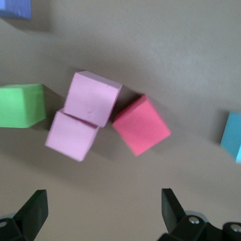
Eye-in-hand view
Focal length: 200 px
Q: how far do my fingers have to go to hit the red block @ (140, 125), each way
(in m)
A: right 0.045 m / up 0.041 m / forward 0.116 m
